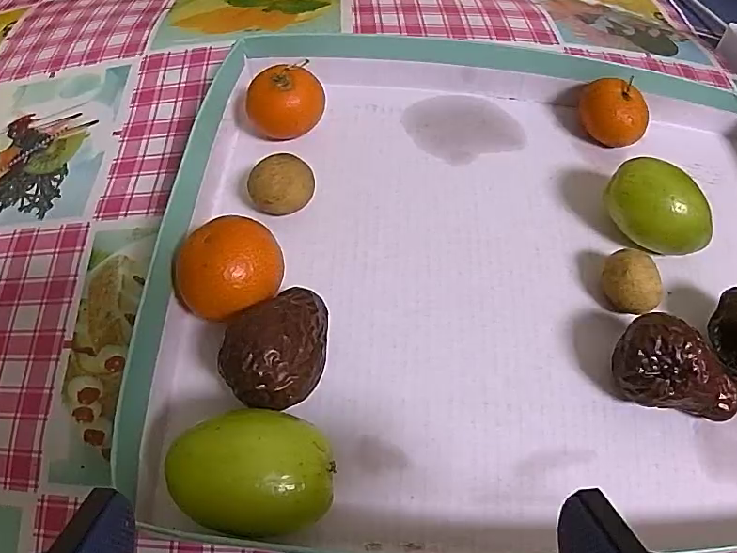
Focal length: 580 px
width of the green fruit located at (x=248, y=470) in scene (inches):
2.0
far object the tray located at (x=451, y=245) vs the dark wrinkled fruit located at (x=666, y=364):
tray
